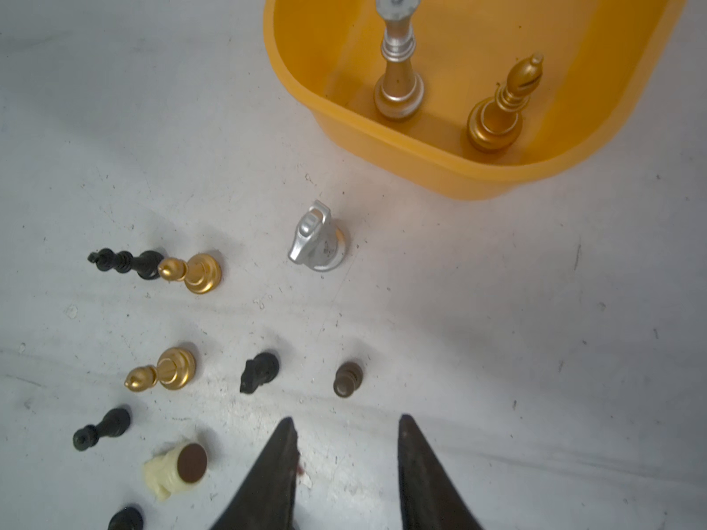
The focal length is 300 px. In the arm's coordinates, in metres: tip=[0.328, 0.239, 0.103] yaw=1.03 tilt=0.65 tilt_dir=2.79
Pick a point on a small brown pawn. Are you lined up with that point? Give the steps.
Small brown pawn: at (347, 378)
Where the gripper would land if lowered vertically: (364, 383)
Offset right in the image: about -0.008 m
Offset up in the image: about 0.006 m
Image right, in the arm's axes = (cos(yaw), sin(yaw)) = (cos(1.03), sin(1.03)) = (0.515, 0.857)
Image up, in the arm's axes = (-sin(yaw), cos(yaw)) = (-0.857, 0.515)
Move = offset right * image right + offset up * image up = -0.008 * (0.515, 0.857) + 0.006 * (-0.857, 0.515) = (-0.009, -0.004) m
Target = tip + move = (0.328, 0.239) + (-0.009, -0.004) = (0.319, 0.235) m
Distance to move = sqrt((-0.009)^2 + (-0.004)^2) = 0.010 m
Lined up (within 0.02 m)? 0.010 < 0.02, so yes
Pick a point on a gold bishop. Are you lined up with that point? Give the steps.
Gold bishop: at (500, 110)
Where the gripper would land if lowered vertically: (364, 383)
Offset right in the image: about 0.073 m
Offset up in the image: about 0.135 m
Image right, in the arm's axes = (cos(yaw), sin(yaw)) = (cos(1.03), sin(1.03)) = (0.515, 0.857)
Image up, in the arm's axes = (-sin(yaw), cos(yaw)) = (-0.857, 0.515)
Move = offset right * image right + offset up * image up = 0.073 * (0.515, 0.857) + 0.135 * (-0.857, 0.515) = (-0.078, 0.132) m
Target = tip + move = (0.328, 0.239) + (-0.078, 0.132) = (0.250, 0.371) m
Distance to move = sqrt((-0.078)^2 + 0.132^2) = 0.153 m
Lined up (within 0.02 m)? 0.153 >= 0.02, so no
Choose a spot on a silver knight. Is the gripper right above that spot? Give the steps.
Silver knight: at (318, 238)
Where the gripper would land if lowered vertically: (364, 383)
Offset right in the image: about -0.020 m
Offset up in the image: about 0.071 m
Image right, in the arm's axes = (cos(yaw), sin(yaw)) = (cos(1.03), sin(1.03)) = (0.515, 0.857)
Image up, in the arm's axes = (-sin(yaw), cos(yaw)) = (-0.857, 0.515)
Move = offset right * image right + offset up * image up = -0.020 * (0.515, 0.857) + 0.071 * (-0.857, 0.515) = (-0.071, 0.019) m
Target = tip + move = (0.328, 0.239) + (-0.071, 0.019) = (0.257, 0.258) m
Distance to move = sqrt((-0.071)^2 + 0.019^2) = 0.073 m
Lined up (within 0.02 m)? 0.073 >= 0.02, so no
